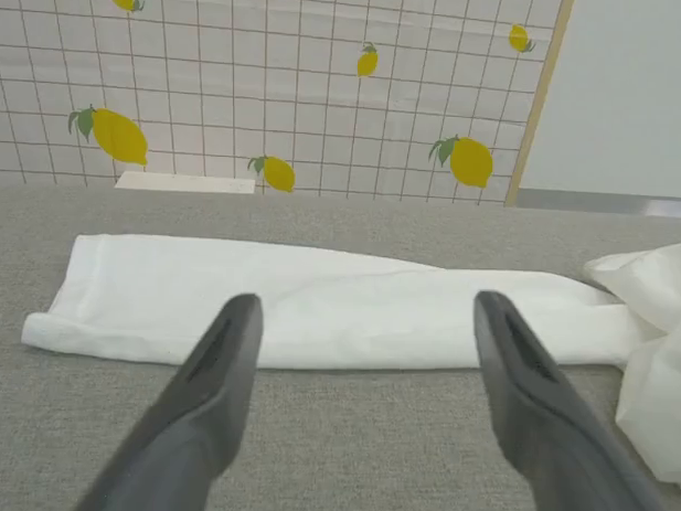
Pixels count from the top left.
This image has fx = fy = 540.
For my depth test, please say which of the strip located at 302,302 and the spot at 657,117 is the farther object.
Answer: spot at 657,117
which one closer to camera, the spot at 478,225 or the spot at 524,105?
Answer: spot at 478,225
Compared to the spot at 283,221, how much farther from the lens is the spot at 9,121, in m? Number only.
Answer: 0.478
Using depth, how far is the spot at 524,105 from the spot at 94,227, in m? Number only.
Answer: 0.770
Compute the depth of the spot at 94,227 in camera coordinates. I need it in m. Number only.
Answer: 0.348
Please report the distance between the lens and the spot at 616,206. I need it in m. Number only.
Answer: 1.238
How far is the strip located at 302,302 to the spot at 657,117, in m? Number only.
Answer: 1.129
What distance separates the spot at 616,206 from the spot at 283,221, in m? Number only.
Answer: 1.091
